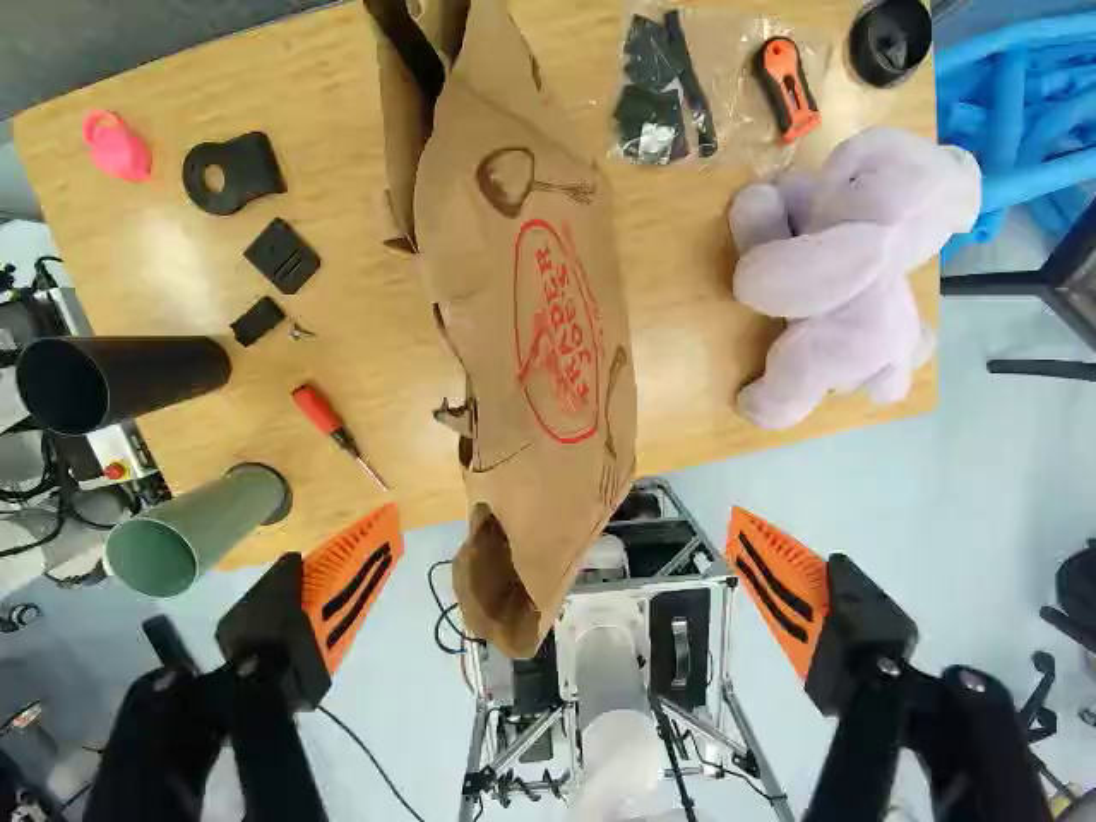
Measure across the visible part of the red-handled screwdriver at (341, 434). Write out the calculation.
Physical size ~ 16.2 cm
Endpoints: (299, 387), (386, 485)
Size in pixels = sqrt((386 - 299)**2 + (485 - 387)**2) = 131 px
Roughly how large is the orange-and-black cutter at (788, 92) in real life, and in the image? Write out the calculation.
Physical size ~ 10.5 cm
Endpoints: (767, 40), (805, 134)
Size in pixels = sqrt((805 - 767)**2 + (134 - 40)**2) = 101 px
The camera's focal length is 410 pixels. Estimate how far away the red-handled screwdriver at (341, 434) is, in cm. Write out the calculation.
Depth = focal length * physical size / size in pixels = 410 * 16.2 / 131 = 50.7 cm
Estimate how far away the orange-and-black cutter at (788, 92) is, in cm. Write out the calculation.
Depth = focal length * physical size / size in pixels = 410 * 10.5 / 101 = 42.6 cm
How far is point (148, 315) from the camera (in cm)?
48.3
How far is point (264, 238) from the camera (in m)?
0.460
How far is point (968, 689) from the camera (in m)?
0.096
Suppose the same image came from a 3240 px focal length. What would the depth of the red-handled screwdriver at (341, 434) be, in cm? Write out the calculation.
Depth = focal length * physical size / size in pixels = 3240 * 16.2 / 131 = 400.7 cm
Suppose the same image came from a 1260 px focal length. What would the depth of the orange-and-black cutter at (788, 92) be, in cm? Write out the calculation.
Depth = focal length * physical size / size in pixels = 1260 * 10.5 / 101 = 131.0 cm
